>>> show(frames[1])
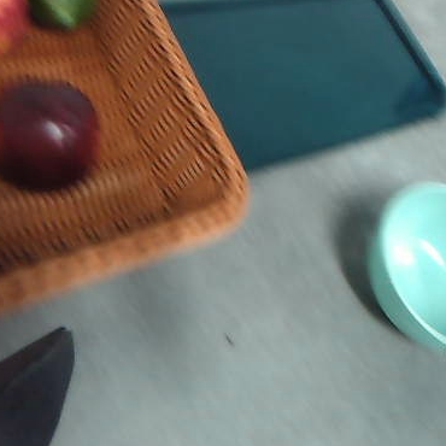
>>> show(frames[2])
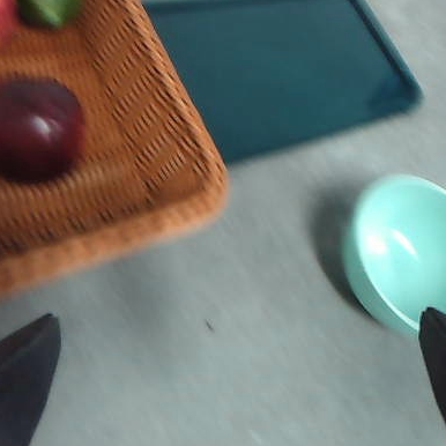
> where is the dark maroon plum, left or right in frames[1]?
Left.
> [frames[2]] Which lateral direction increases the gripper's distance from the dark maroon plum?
Right.
